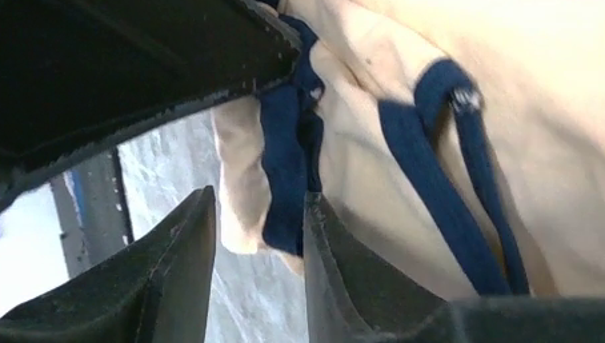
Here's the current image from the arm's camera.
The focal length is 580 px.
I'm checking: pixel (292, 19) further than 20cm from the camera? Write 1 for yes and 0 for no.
0
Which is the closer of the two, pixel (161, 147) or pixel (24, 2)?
Comparing pixel (161, 147) with pixel (24, 2), the nearer to the camera is pixel (24, 2).
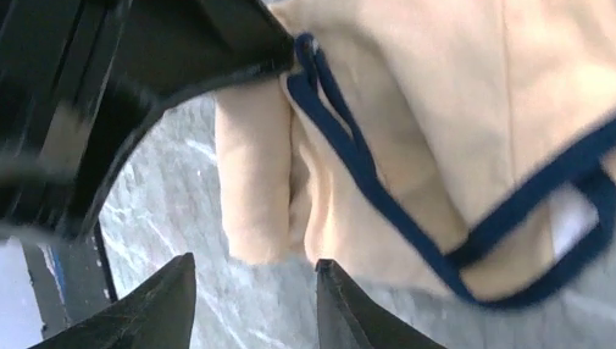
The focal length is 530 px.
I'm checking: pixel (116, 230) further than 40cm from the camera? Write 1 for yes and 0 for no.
0
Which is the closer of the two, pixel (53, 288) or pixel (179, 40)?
Comparing pixel (53, 288) with pixel (179, 40), the nearer to the camera is pixel (179, 40).
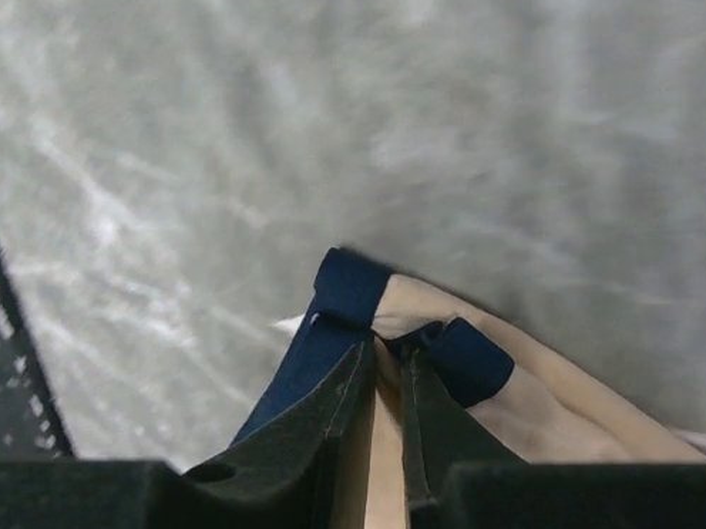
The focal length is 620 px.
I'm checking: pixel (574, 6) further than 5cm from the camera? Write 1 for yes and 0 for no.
1
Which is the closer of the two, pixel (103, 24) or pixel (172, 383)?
Comparing pixel (103, 24) with pixel (172, 383), the nearer to the camera is pixel (103, 24).
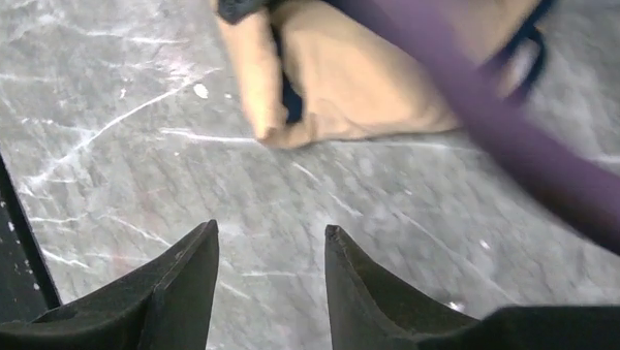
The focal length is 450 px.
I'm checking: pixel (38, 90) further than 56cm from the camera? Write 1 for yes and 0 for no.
0
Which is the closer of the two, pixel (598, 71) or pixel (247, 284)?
Comparing pixel (598, 71) with pixel (247, 284), the nearer to the camera is pixel (598, 71).
